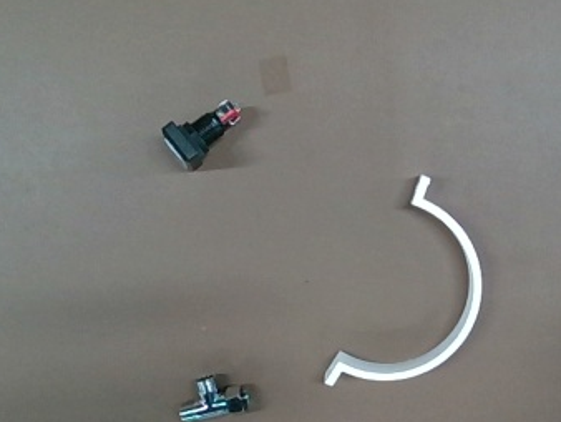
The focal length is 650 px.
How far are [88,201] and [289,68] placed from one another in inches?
8.07

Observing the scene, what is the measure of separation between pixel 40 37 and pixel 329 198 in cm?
27.4

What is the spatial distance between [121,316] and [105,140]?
0.15 m

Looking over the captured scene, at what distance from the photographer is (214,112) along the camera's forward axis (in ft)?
1.75

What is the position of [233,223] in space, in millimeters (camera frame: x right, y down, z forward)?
(-39, 12, 558)

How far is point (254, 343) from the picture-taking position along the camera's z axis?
1.838 ft

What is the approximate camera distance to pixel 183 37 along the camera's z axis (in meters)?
0.56

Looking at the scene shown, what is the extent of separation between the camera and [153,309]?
570mm

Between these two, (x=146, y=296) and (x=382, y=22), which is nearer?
(x=382, y=22)

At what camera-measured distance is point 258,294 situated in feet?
1.83

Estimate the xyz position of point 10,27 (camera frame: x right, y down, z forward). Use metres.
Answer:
(-0.221, -0.150, 0.573)

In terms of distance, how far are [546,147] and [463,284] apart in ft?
0.44

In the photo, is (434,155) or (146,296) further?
(146,296)

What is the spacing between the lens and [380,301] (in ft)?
1.79

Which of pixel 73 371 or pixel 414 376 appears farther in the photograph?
pixel 73 371

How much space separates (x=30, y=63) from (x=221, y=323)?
269mm

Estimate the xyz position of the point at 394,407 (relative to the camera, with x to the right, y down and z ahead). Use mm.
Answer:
(100, 174, 549)

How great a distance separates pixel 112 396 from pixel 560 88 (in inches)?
18.43

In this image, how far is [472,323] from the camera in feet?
1.72

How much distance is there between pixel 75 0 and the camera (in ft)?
1.85

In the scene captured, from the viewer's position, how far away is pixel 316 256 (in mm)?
550
